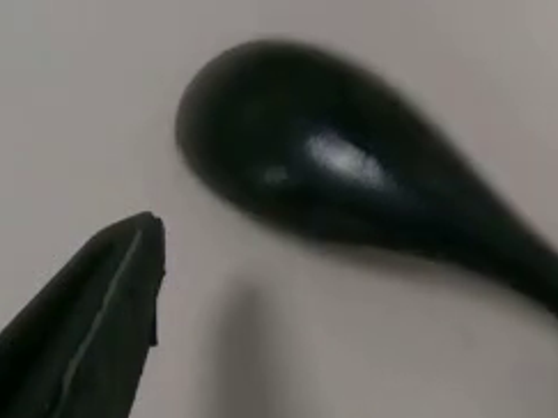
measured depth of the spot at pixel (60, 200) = 207mm
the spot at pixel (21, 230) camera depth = 207mm
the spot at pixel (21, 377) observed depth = 97mm
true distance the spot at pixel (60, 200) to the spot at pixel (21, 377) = 116mm
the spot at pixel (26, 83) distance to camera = 218mm
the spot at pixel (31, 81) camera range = 218mm
